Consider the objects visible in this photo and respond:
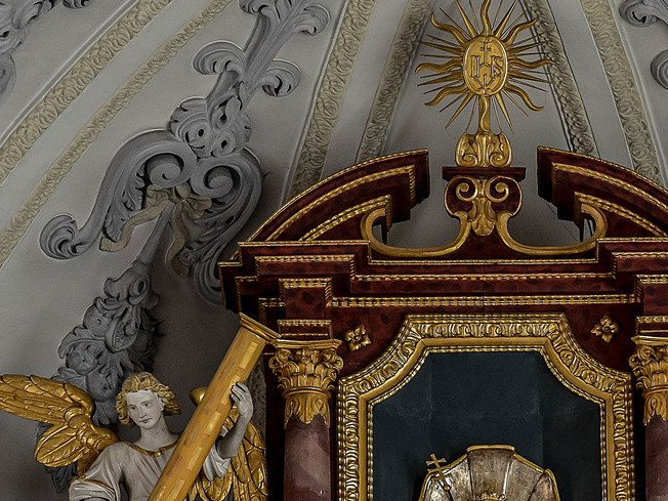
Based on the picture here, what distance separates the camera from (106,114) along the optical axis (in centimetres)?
1292

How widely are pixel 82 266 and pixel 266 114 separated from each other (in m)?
1.31

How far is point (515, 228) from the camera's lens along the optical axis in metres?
13.4

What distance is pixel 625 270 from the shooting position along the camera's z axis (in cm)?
1192

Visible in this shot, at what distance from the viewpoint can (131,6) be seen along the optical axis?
12.5 meters

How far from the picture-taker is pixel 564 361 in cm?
1198

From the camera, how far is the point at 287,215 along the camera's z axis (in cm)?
1218

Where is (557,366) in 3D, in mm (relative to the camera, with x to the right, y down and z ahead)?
(1130, 584, 11985)

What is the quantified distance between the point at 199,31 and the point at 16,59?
40.3 inches

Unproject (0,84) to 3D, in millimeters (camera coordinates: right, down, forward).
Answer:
(-1699, -845, 12358)

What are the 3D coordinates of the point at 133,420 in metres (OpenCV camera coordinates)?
(-1.01, 0.86, 12.06)

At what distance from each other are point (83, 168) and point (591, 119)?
2.82 meters

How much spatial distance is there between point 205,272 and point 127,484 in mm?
1780

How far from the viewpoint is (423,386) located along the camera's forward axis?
474 inches

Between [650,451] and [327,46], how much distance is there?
298 cm

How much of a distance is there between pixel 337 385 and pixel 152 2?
227cm

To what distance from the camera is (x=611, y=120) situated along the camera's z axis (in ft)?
43.6

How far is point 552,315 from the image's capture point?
12.1 meters
